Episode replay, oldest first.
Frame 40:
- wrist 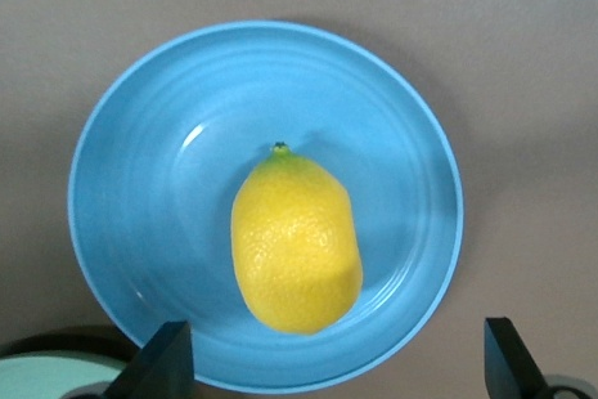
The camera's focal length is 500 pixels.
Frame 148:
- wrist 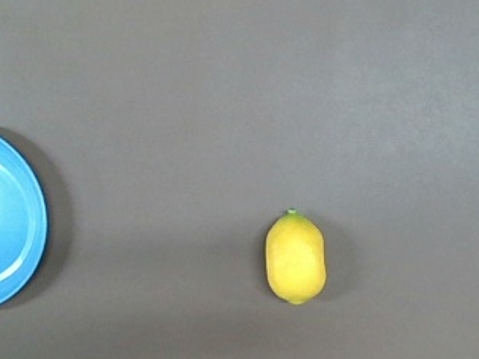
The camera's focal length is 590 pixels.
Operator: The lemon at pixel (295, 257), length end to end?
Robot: 8.8 centimetres
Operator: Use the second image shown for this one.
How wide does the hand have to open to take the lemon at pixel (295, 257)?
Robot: 5.7 centimetres
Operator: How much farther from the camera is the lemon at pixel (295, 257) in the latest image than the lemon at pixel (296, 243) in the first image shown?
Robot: 32.9 centimetres
